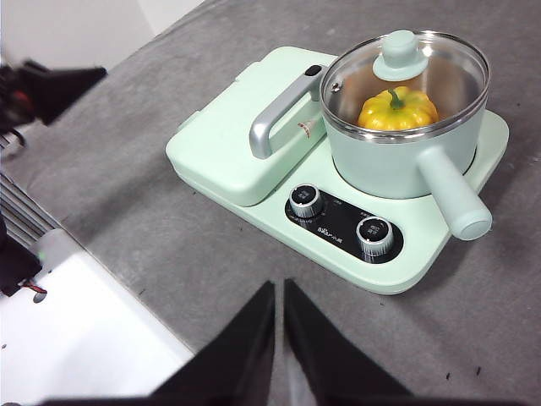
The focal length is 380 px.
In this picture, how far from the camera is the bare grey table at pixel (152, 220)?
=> 54.4 cm
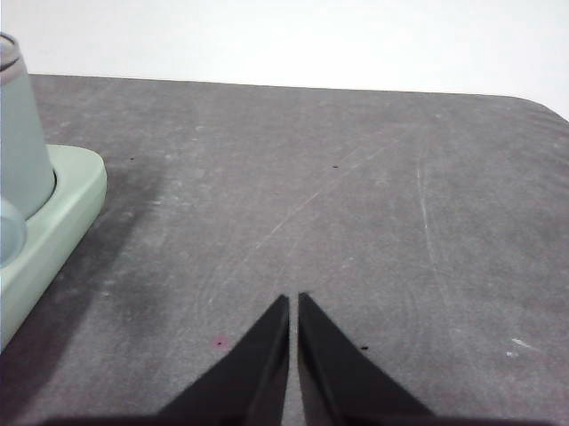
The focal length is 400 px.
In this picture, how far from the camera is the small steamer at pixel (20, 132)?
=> 23.8 cm
